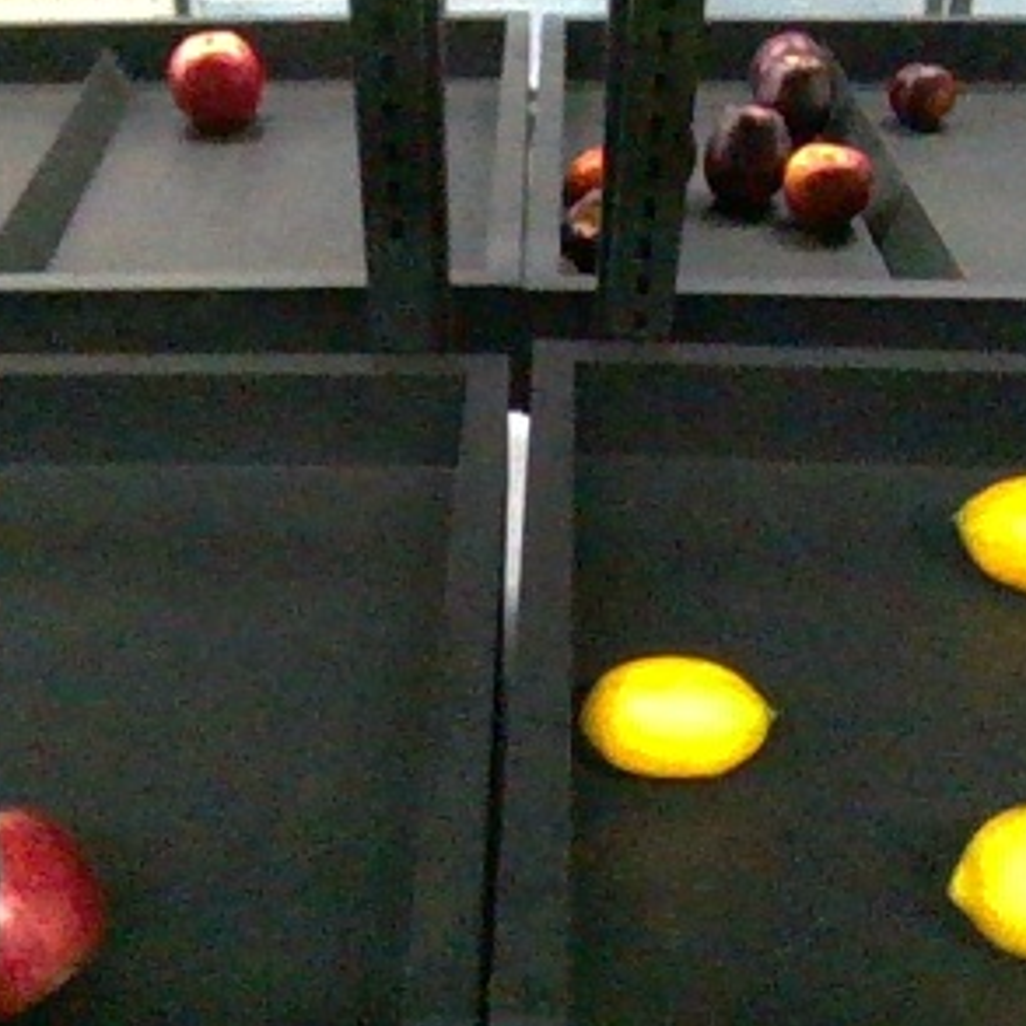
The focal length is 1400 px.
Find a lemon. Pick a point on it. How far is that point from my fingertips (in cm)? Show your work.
Where the fingertips would meet: at (562, 855), depth ≈ 10.0 cm
Lemon: at (667, 716), depth ≈ 65.3 cm
Forward = object depth - fingertip depth = 65.3 - 10.0 = 55.3 cm
Right of the fingertips ≈ 9.2 cm
Down from the fingertips ≈ 5.9 cm
Distance = sqrt(forward^2 + right^2 + down^2) = sqrt(55.3^2 + 9.2^2 + 5.9^2) = 56.4 cm
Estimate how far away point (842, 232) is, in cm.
121.2
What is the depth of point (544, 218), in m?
1.122
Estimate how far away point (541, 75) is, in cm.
145.4
